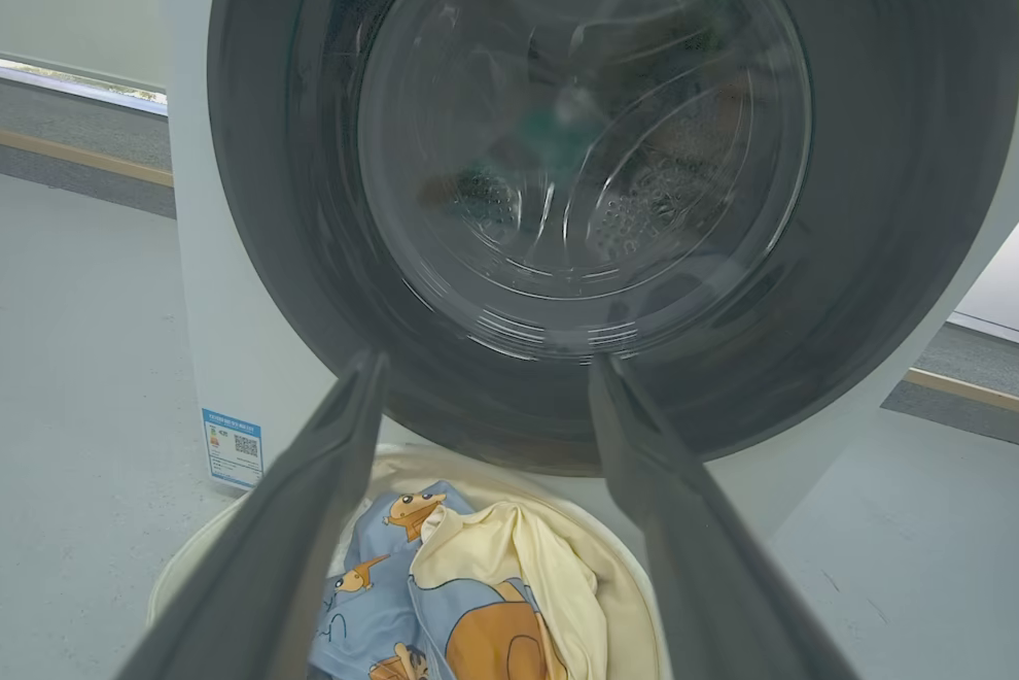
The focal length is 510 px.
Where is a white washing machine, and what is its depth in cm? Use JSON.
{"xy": [542, 160], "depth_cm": 37.1}
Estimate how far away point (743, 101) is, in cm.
31.5
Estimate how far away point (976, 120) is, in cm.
25.4
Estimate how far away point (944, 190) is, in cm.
27.5
